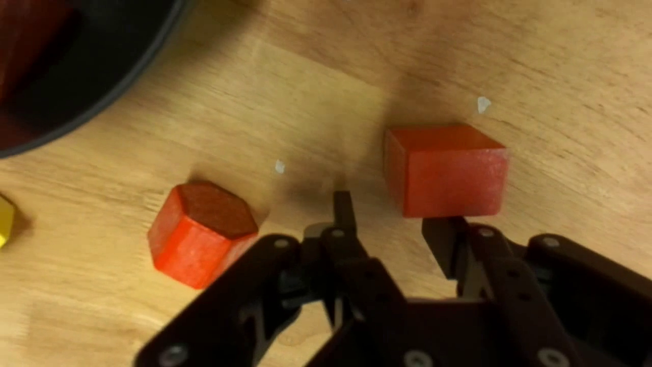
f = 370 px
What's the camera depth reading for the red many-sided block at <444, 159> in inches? 5.0 inches
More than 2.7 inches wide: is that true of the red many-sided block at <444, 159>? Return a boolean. False
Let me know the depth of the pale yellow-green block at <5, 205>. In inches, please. 6.6 inches
